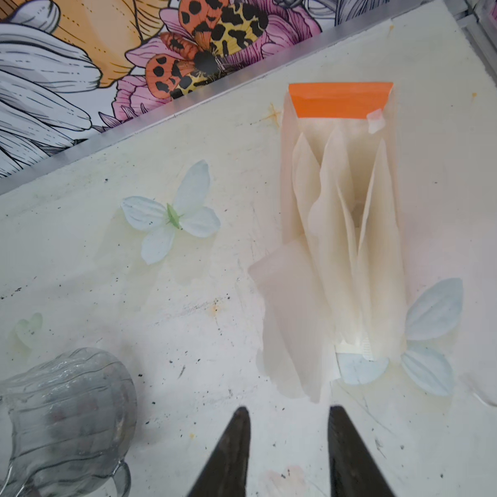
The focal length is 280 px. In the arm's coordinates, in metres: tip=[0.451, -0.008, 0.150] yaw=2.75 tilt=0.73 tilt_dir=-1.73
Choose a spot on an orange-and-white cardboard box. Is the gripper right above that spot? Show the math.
Orange-and-white cardboard box: pixel (328, 221)
Going straight down, the gripper lands at: (321, 370)
Error right in the image: about 0.015 m
Error up in the image: about 0.076 m
Image right, in the arm's axes = (cos(yaw), sin(yaw)) = (cos(2.75), sin(2.75)) = (-0.924, 0.382)
Image up, in the arm's axes = (-sin(yaw), cos(yaw)) = (-0.382, -0.924)
Move = error right * image right + error up * image up = 0.015 * (-0.924, 0.382) + 0.076 * (-0.382, -0.924) = (-0.043, -0.064) m
Target = tip + move = (0.451, -0.008) + (-0.043, -0.064) = (0.408, -0.072) m
Distance to move = sqrt((-0.043)^2 + (-0.064)^2) = 0.077 m
Lined up (within 0.02 m)? 0.077 >= 0.02, so no
